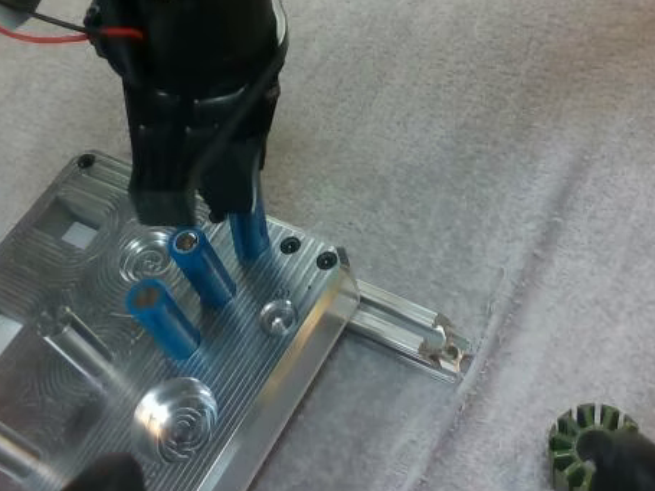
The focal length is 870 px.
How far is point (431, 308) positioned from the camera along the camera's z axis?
0.467m

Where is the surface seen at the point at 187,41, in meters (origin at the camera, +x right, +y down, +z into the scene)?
(-0.049, -0.072, 0.307)

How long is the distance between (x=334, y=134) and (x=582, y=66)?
15.5cm

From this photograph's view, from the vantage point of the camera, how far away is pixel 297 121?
0.558 meters

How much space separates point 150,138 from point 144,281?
90 mm

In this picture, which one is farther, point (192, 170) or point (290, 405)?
point (290, 405)

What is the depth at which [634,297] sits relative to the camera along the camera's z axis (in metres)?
0.445

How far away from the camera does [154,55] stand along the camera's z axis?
1.024ft

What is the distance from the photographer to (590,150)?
0.498 m

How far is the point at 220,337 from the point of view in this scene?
418mm

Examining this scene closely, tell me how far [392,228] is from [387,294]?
60 mm

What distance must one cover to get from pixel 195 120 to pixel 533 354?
218 millimetres

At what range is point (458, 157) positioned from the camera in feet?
1.691

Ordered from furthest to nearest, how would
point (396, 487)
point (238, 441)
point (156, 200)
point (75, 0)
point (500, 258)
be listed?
point (75, 0)
point (500, 258)
point (396, 487)
point (238, 441)
point (156, 200)

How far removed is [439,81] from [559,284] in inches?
6.39

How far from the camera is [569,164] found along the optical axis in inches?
19.51

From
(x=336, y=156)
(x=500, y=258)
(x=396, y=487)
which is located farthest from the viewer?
(x=336, y=156)

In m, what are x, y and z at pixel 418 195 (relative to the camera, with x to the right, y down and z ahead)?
(0.053, -0.029, 0.508)

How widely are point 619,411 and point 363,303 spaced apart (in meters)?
0.136

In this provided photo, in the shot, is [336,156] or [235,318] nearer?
[235,318]

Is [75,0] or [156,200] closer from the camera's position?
[156,200]

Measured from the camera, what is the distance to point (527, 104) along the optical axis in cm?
52.5

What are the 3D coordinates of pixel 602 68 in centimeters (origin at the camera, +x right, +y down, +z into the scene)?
(16.5, -10.6, 52.7)
